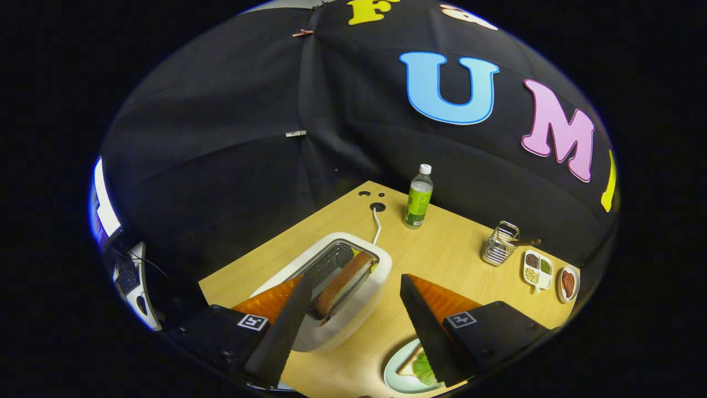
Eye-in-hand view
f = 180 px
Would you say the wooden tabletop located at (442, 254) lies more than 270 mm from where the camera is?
Yes.
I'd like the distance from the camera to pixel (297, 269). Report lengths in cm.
22.9
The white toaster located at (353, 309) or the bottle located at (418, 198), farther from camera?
bottle
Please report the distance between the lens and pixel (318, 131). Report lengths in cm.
76.1
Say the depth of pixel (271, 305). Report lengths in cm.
8.9
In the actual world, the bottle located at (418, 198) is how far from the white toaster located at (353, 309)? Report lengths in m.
0.376
